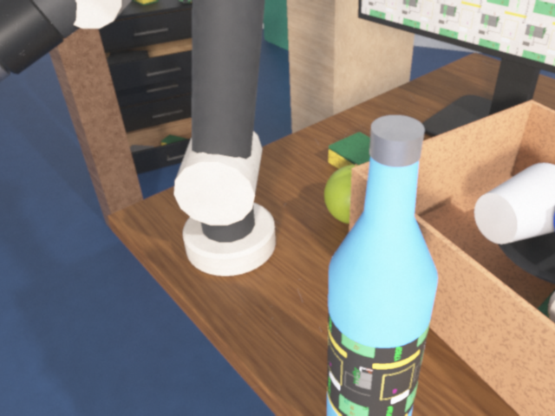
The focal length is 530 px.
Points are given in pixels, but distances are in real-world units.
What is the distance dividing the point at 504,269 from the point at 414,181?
368 mm

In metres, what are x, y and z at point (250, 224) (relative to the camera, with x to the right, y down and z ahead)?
(-0.032, 0.019, 0.628)

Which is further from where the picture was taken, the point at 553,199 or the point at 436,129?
the point at 436,129

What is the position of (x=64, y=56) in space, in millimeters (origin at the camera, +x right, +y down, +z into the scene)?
(-603, -430, 1533)

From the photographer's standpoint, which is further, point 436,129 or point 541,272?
point 436,129

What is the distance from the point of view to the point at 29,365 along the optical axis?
5.056ft

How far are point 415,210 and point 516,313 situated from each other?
267 millimetres

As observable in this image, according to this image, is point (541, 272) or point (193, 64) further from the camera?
point (541, 272)

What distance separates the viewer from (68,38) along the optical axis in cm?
151.6

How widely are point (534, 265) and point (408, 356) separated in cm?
27.0

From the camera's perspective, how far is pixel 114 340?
1592 millimetres

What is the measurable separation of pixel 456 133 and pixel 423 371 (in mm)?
294

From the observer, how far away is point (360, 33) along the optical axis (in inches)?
63.38

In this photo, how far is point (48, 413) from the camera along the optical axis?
4.646 feet

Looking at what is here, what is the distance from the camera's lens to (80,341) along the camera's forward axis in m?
1.59

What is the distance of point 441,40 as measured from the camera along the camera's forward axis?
2.783ft

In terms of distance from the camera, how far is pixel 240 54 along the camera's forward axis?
48.3 centimetres
